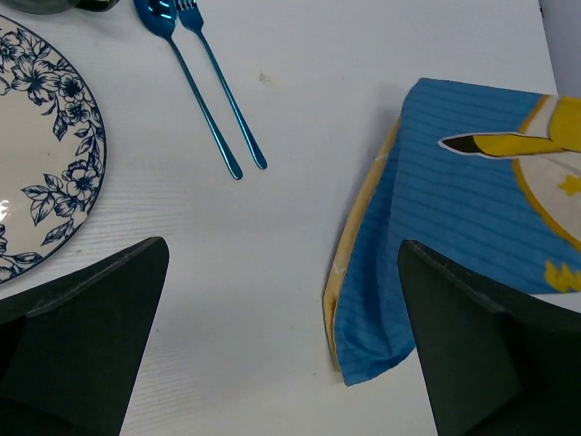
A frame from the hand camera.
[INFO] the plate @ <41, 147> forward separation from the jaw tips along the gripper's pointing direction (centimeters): 15
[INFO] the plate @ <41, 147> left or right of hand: left
